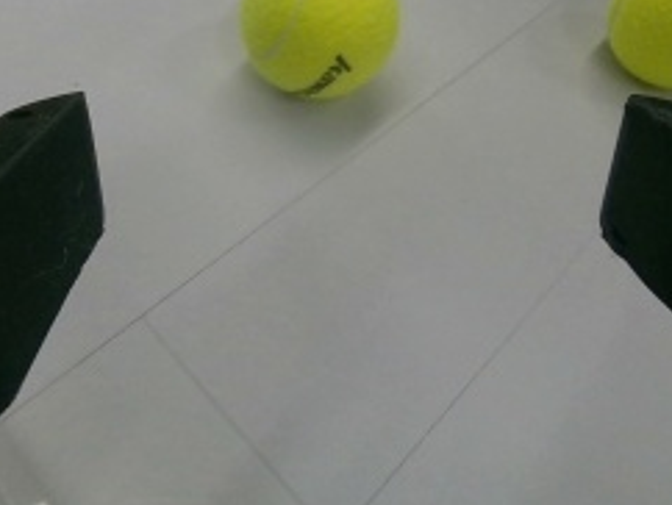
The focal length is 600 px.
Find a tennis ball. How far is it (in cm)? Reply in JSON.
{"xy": [320, 6], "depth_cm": 22.3}
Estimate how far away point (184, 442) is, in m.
0.182
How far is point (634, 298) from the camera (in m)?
0.230
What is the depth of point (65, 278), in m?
0.087
